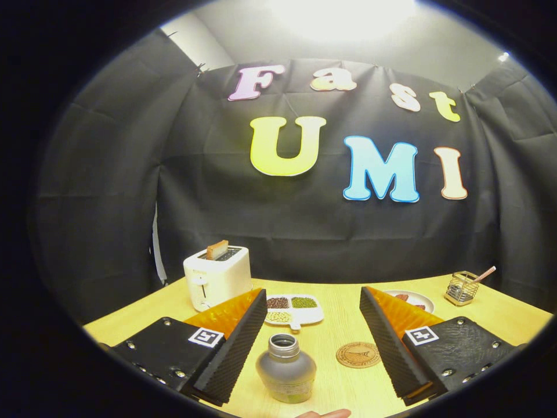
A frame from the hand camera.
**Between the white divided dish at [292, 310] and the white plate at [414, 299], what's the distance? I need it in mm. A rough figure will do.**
Measured in 3D, the distance from the white divided dish at [292, 310] to the white plate at [414, 299] is 364 millimeters.

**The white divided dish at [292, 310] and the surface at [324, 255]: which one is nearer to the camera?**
In this photo, of the white divided dish at [292, 310] and the surface at [324, 255], the one closer to the camera is the white divided dish at [292, 310].

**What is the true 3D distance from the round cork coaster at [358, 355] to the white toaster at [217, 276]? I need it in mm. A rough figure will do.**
distance from the round cork coaster at [358, 355] to the white toaster at [217, 276] is roughly 340 millimeters

